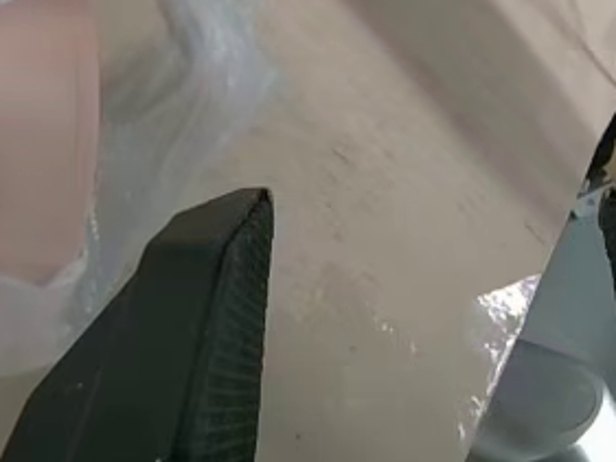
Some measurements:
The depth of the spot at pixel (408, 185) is 26 centimeters.
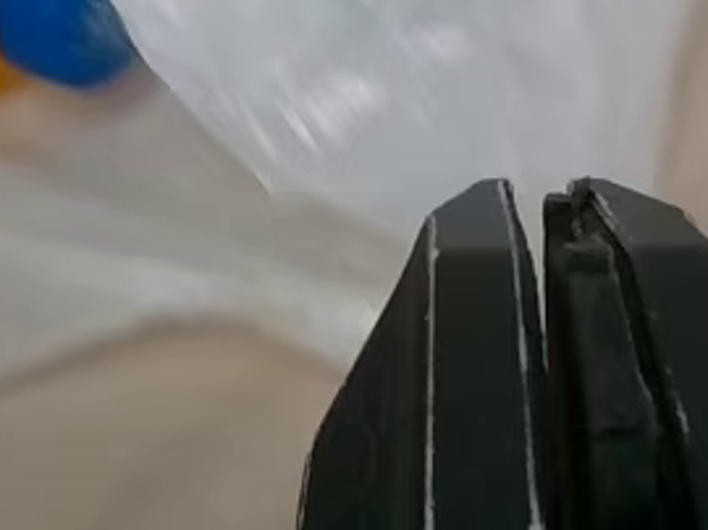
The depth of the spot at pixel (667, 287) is 7 centimeters.
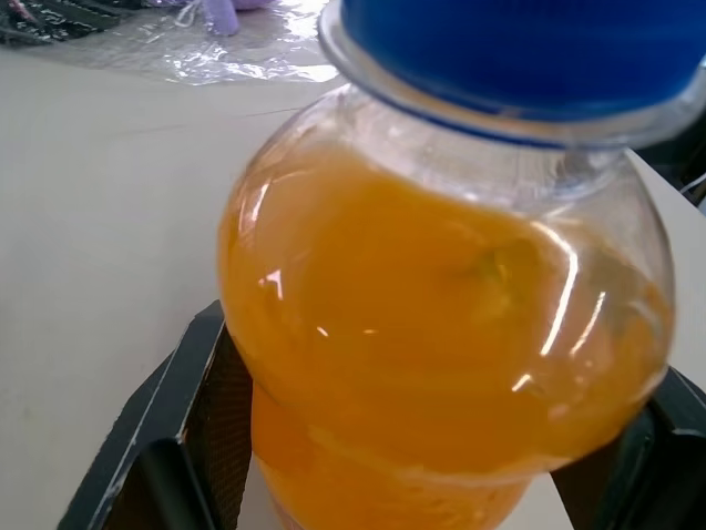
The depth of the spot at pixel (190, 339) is 7 centimeters.
